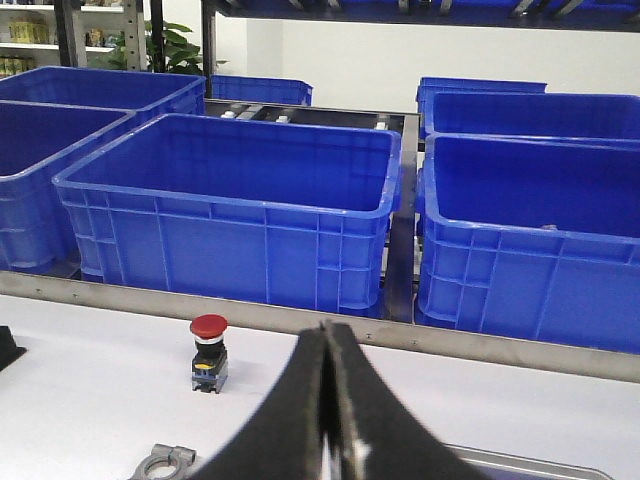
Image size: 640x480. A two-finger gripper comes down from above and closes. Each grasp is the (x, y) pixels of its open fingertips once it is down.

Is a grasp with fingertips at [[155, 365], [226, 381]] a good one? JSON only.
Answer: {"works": false, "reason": "misses"}

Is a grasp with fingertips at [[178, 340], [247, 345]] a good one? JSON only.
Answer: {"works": true}

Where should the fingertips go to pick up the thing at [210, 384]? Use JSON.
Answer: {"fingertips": [[181, 352], [238, 346]]}

